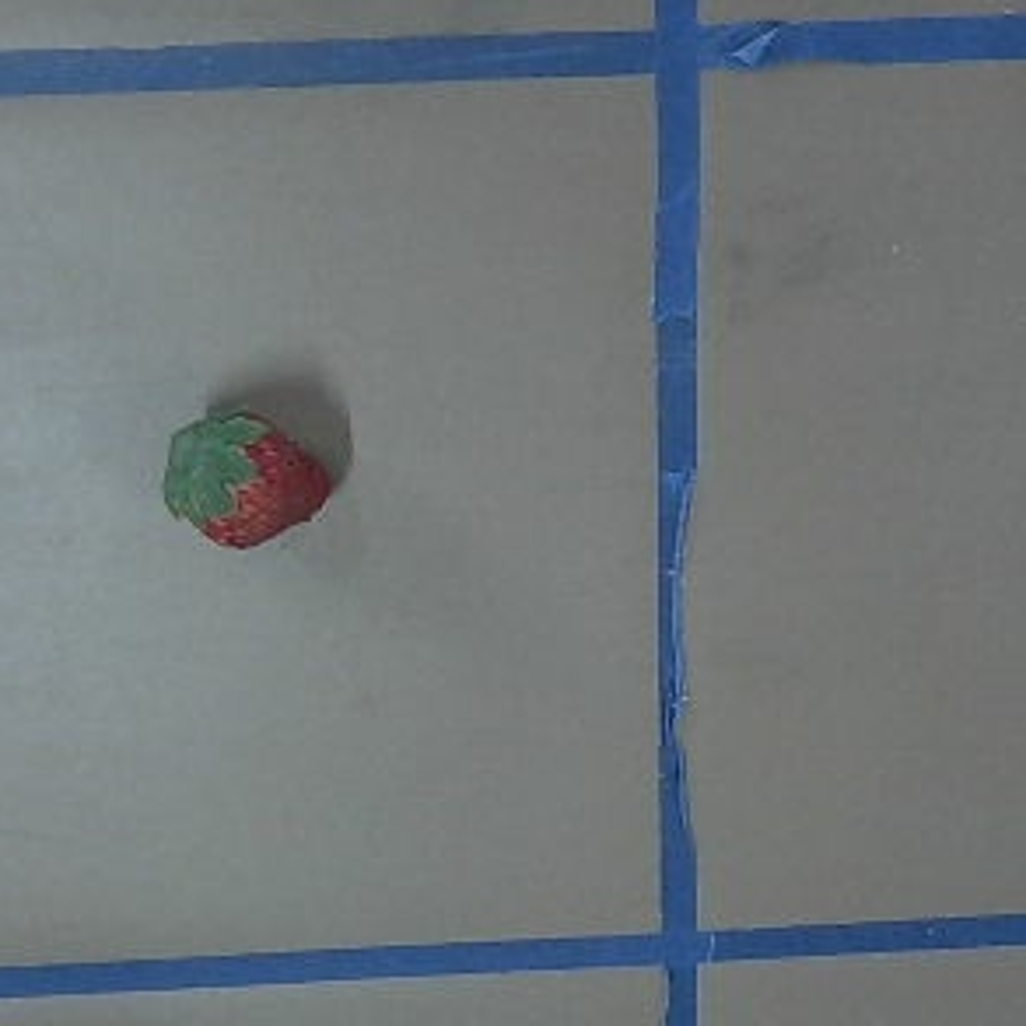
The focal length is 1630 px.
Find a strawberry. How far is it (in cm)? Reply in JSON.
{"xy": [246, 484], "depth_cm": 36.3}
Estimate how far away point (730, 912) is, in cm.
43.9
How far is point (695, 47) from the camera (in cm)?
36.6
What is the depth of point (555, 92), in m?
0.368
